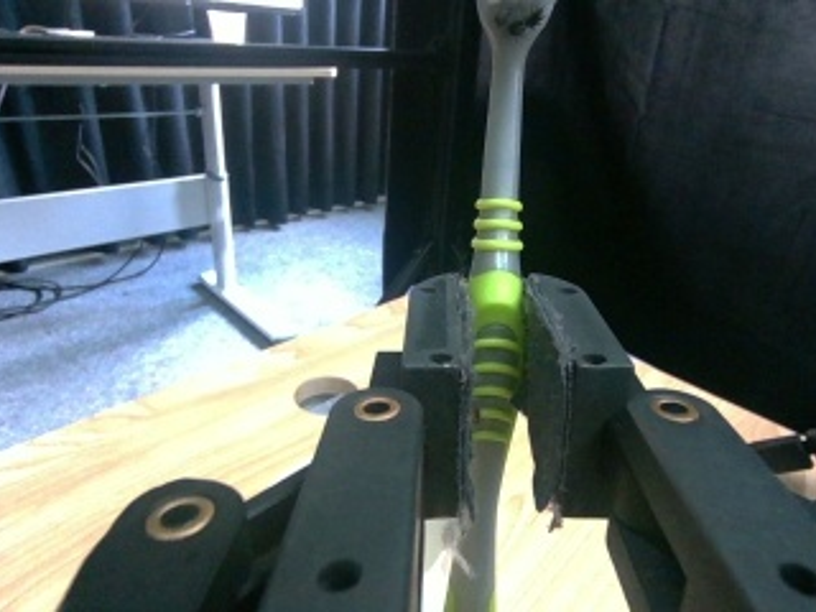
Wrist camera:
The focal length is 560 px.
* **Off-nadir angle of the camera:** 61°
